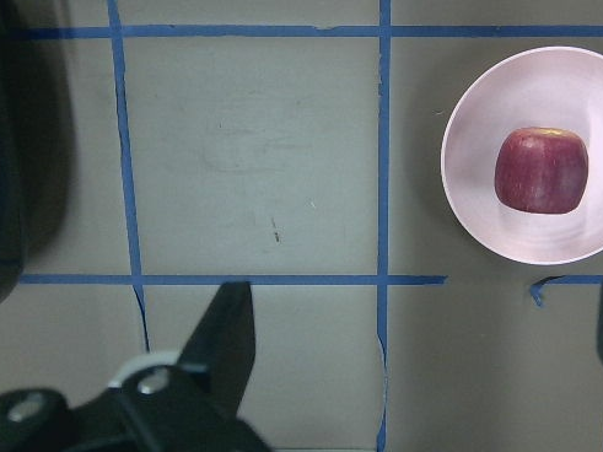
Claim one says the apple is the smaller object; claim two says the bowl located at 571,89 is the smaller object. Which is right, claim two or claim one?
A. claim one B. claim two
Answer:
A. claim one
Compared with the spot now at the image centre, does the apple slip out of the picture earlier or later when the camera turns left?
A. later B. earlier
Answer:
B. earlier
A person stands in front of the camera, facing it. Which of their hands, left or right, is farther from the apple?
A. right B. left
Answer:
A. right
